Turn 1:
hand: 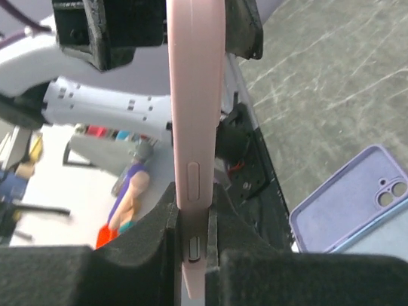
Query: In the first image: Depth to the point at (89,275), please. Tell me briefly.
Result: The point at (89,275) sits about 3.4 centimetres away.
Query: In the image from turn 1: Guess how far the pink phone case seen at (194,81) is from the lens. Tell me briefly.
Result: It's about 8.0 centimetres away.
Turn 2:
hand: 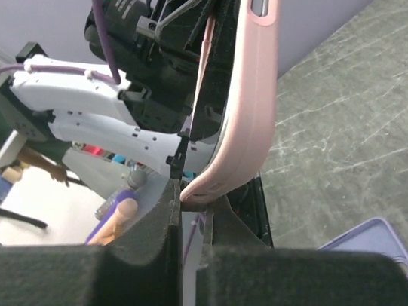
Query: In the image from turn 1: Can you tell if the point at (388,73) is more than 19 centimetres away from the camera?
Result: yes
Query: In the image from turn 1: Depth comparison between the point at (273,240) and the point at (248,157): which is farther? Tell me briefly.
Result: Farther: the point at (248,157)
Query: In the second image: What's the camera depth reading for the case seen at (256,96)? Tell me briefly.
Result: Maybe 7.8 centimetres.
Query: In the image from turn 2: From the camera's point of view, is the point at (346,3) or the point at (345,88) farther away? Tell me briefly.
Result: The point at (346,3) sits farther back.
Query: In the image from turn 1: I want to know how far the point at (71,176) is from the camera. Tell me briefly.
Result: About 288.9 centimetres.
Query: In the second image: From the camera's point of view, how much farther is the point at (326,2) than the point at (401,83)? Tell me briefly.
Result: Around 18.4 centimetres, I think.
